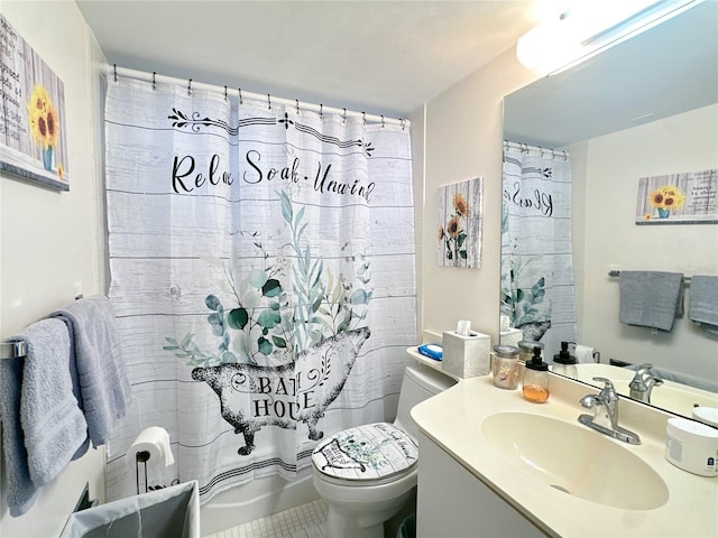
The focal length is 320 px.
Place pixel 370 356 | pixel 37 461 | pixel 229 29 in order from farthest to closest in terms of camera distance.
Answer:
pixel 370 356
pixel 229 29
pixel 37 461

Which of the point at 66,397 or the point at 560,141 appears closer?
the point at 66,397

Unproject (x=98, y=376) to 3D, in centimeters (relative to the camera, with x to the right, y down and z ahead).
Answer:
(-66, 27, 81)

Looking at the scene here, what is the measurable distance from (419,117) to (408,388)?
4.90ft

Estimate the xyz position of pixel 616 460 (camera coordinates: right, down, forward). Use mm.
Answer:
(676, 502, 836)

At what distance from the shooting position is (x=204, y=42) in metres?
1.24

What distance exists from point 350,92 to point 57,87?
1160 mm

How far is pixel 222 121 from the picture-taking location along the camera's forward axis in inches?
58.4

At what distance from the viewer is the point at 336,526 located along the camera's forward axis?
4.43ft

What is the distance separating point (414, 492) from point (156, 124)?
6.47ft

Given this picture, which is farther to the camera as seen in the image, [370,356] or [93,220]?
[370,356]

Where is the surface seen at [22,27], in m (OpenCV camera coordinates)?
(-0.80, -0.58, 0.76)

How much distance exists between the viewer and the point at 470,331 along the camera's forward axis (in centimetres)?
142

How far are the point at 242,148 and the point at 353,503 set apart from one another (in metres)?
1.60

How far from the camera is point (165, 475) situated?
1.46 m

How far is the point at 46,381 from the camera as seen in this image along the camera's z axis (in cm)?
65

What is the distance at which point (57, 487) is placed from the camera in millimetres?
885

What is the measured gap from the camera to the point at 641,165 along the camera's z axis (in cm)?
92

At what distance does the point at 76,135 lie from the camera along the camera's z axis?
108cm

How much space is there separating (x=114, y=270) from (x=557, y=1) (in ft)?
6.29

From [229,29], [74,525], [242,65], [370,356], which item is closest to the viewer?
[74,525]

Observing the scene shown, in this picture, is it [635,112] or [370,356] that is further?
[370,356]

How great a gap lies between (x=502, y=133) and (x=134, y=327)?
1.79 m
